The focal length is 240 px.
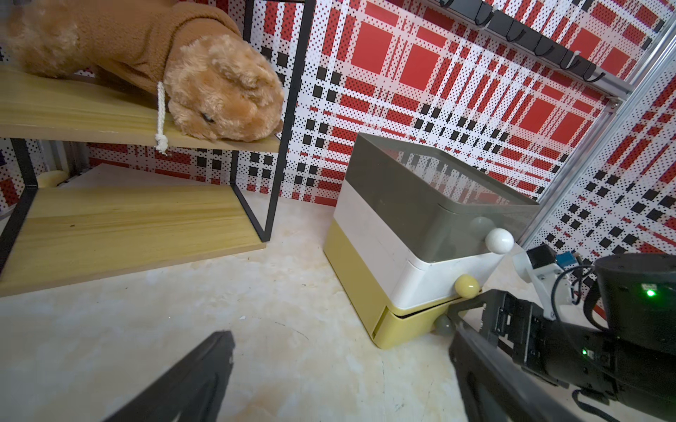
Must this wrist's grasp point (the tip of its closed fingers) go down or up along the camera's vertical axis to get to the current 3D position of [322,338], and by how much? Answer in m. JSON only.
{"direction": "down", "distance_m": 0.108}

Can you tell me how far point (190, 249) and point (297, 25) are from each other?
411 millimetres

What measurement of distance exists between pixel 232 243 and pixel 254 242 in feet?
0.109

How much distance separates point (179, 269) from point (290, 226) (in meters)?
0.205

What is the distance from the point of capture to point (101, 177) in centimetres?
43.1

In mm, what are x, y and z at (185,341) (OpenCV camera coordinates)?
(-171, 137, 260)

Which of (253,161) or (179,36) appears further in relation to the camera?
(253,161)

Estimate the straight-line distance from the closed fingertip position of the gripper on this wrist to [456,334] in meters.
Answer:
0.045

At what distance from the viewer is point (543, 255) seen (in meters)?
0.304

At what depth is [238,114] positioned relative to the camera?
0.247 meters

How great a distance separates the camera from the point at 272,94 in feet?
0.786

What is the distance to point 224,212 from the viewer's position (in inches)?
17.36

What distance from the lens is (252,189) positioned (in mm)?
594

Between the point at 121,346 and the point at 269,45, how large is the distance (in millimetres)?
477

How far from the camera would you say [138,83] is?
0.254m

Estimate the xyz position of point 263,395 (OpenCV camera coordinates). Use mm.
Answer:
(-79, 178, 241)

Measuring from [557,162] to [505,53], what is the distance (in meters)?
0.387

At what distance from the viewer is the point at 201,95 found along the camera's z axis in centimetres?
23.4

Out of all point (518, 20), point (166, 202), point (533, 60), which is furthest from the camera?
point (533, 60)

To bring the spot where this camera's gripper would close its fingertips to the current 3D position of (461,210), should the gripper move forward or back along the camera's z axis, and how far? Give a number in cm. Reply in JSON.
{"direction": "forward", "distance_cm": 13.2}

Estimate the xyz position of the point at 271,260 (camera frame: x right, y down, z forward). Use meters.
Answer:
(-0.117, 0.081, 0.395)

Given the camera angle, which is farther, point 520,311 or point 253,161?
point 253,161

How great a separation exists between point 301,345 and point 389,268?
0.141 m

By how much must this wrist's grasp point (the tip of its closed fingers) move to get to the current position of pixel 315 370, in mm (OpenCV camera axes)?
(-30, 125, 180)

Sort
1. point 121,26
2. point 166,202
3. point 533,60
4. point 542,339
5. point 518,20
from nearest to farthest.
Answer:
point 121,26, point 542,339, point 166,202, point 518,20, point 533,60

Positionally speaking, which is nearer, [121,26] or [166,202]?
[121,26]

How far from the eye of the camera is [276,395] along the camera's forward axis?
9.62 inches
